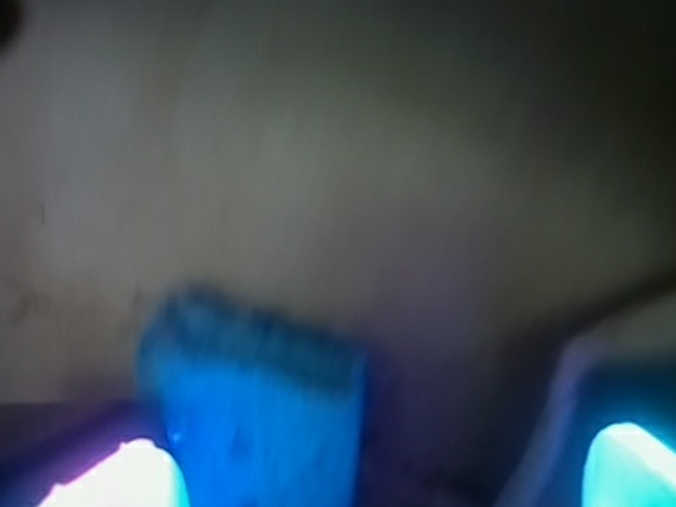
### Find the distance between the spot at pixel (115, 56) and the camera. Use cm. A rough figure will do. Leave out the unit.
9

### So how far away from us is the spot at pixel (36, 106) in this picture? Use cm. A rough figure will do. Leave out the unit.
9

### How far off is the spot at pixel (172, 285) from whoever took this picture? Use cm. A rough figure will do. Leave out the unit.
9

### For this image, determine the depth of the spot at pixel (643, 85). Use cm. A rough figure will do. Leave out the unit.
8

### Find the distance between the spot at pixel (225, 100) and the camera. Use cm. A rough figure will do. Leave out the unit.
9

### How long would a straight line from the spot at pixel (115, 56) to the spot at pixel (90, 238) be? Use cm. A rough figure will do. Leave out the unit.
3

